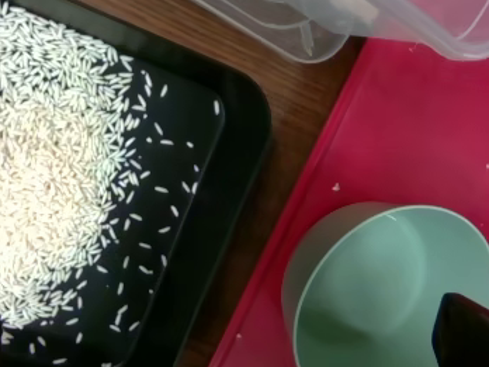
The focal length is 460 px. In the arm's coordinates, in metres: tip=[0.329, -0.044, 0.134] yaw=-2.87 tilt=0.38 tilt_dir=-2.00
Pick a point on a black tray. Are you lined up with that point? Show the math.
Black tray: at (231, 142)
Spot straight below the gripper: (145, 174)
Offset right in the picture ≈ 0.044 m
Offset up in the picture ≈ 0.016 m
Picture right, in the arm's axes = (cos(yaw), sin(yaw)) = (cos(-2.87), sin(-2.87)) = (-0.963, -0.268)
Picture up, in the arm's axes = (-sin(yaw), cos(yaw)) = (0.268, -0.963)
Move = offset right × picture right + offset up × picture up = 0.044 × (-0.963, -0.268) + 0.016 × (0.268, -0.963) = (-0.038, -0.027) m
New position = tip + move = (0.329, -0.044) + (-0.038, -0.027) = (0.291, -0.071) m
Length of the move = √((-0.038)² + (-0.027)²) = 0.047 m
Lined up (within 0.02 m)? 0.047 ≥ 0.02, so no
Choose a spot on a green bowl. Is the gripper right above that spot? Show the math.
Green bowl: at (392, 303)
Spot straight below the gripper: (145, 174)
Offset right in the picture ≈ 0.152 m
Offset up in the picture ≈ -0.088 m
Picture right, in the arm's axes = (cos(yaw), sin(yaw)) = (cos(-2.87), sin(-2.87)) = (-0.963, -0.268)
Picture up, in the arm's axes = (-sin(yaw), cos(yaw)) = (0.268, -0.963)
Move = offset right × picture right + offset up × picture up = 0.152 × (-0.963, -0.268) + (-0.088) × (0.268, -0.963) = (-0.170, 0.044) m
New position = tip + move = (0.329, -0.044) + (-0.170, 0.044) = (0.159, 0.000) m
Length of the move = √((-0.170)² + 0.044²) = 0.176 m
Lined up (within 0.02 m)? 0.176 ≥ 0.02, so no
